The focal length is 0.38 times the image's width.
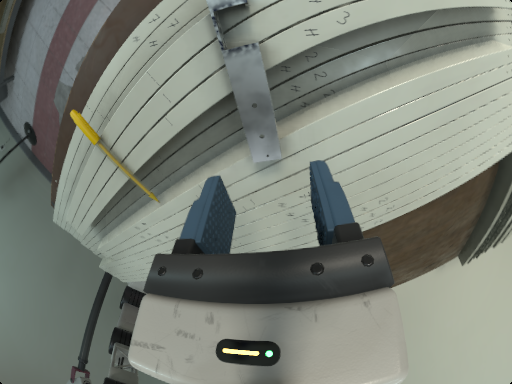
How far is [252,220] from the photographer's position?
228mm

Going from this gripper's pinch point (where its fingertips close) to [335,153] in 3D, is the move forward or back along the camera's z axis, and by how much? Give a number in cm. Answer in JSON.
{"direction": "forward", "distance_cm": 2.8}

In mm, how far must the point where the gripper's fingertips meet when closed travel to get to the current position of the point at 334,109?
85

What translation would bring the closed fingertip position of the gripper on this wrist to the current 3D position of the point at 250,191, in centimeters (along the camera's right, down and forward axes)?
(-1.4, 0.1, 6.5)

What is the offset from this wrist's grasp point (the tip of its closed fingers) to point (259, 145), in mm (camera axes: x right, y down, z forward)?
(-6, -35, 15)

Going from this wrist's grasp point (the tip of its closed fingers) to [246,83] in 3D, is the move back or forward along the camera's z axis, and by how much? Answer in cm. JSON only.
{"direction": "back", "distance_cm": 1.8}

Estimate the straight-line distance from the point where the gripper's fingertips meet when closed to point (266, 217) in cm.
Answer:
9.8

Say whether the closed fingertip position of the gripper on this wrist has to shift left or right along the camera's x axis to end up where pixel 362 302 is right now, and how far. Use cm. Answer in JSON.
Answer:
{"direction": "right", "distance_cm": 2.3}

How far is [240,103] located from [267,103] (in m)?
0.019

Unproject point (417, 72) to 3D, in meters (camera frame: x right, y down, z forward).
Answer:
(0.141, -0.104, 0.102)

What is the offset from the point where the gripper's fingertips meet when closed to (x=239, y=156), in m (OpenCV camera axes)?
(-0.024, -0.032, 0.046)

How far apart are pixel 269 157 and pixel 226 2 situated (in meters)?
0.120

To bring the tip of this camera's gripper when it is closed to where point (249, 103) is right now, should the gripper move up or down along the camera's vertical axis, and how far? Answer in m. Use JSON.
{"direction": "up", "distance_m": 0.060}

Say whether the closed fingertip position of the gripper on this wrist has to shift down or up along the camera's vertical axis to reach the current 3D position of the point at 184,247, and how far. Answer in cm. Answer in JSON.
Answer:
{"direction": "down", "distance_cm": 2.7}

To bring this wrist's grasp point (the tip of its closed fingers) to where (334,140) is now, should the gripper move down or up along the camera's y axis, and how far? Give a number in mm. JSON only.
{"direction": "up", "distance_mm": 42}

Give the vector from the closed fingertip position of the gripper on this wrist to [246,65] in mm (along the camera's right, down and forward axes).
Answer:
(-15, -80, -26)

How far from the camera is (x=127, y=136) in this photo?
15.5 centimetres

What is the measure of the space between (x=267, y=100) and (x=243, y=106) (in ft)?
0.057

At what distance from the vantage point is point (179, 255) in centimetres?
7.4

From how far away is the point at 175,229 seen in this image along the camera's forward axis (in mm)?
256
